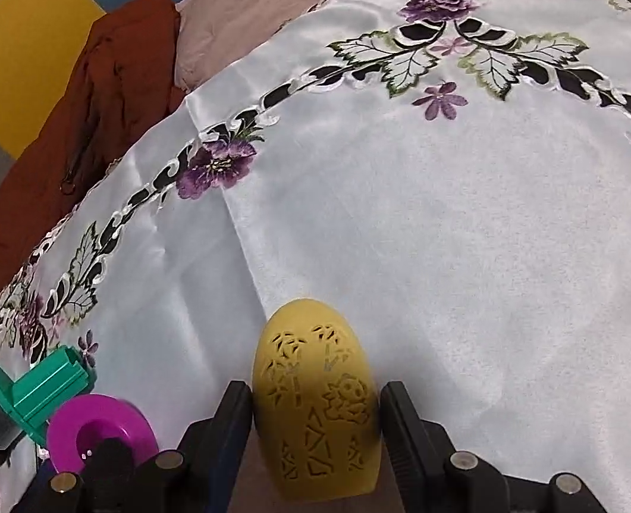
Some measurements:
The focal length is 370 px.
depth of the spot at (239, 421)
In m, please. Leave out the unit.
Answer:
0.10
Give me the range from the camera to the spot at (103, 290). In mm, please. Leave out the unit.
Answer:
225
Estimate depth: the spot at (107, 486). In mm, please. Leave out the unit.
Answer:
64
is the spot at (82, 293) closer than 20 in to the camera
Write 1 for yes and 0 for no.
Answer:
1
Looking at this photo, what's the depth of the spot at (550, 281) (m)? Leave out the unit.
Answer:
0.12
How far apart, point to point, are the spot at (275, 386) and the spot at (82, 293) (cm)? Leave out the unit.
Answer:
21
